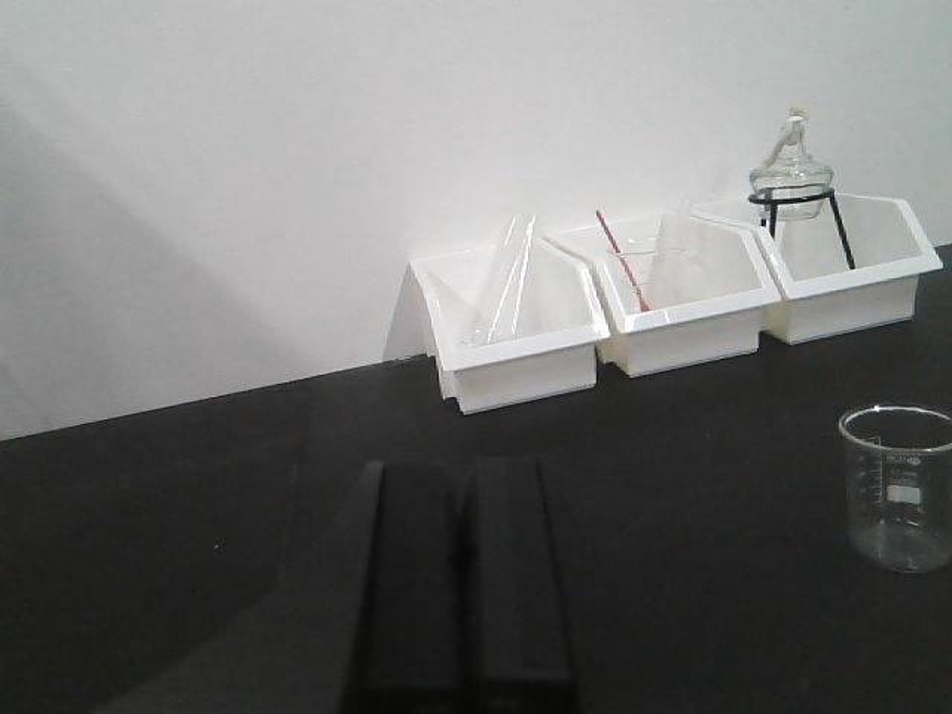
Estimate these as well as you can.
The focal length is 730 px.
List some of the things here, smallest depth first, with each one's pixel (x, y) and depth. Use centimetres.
- clear glass beaker: [899, 457]; 36.1 cm
- white plastic bin: [890, 249]; 71.3 cm
- white plastic bin: [561, 320]; 72.3 cm
- clear glass bottle: [790, 171]; 72.8 cm
- black metal tripod stand: [763, 197]; 73.4 cm
- white plastic bin: [705, 286]; 75.8 cm
- clear glass tube: [499, 307]; 83.0 cm

